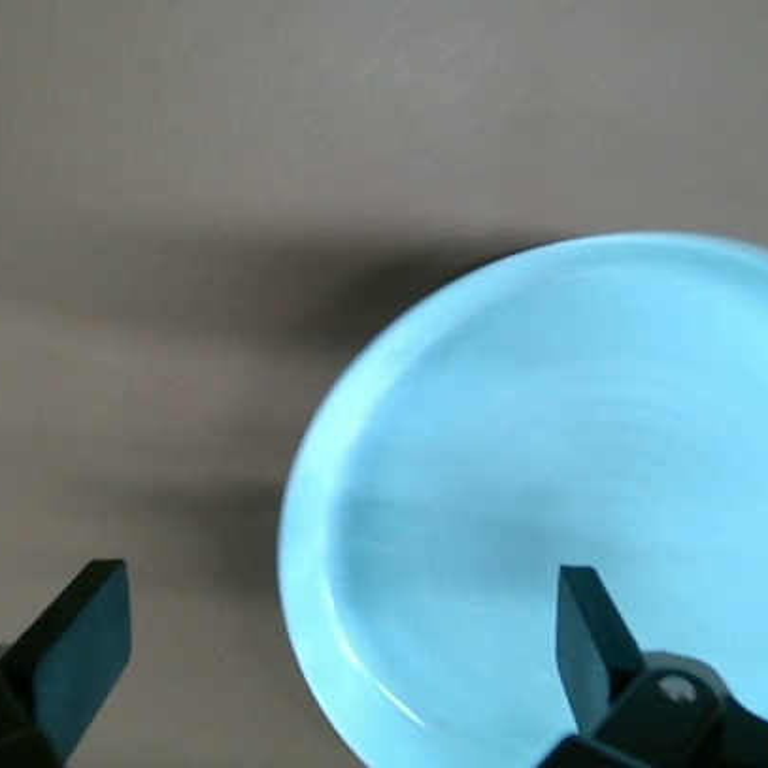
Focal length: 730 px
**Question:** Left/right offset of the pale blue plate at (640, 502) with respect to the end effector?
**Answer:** 8.0 cm to the right.

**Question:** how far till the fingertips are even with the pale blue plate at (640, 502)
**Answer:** 4.3 cm.

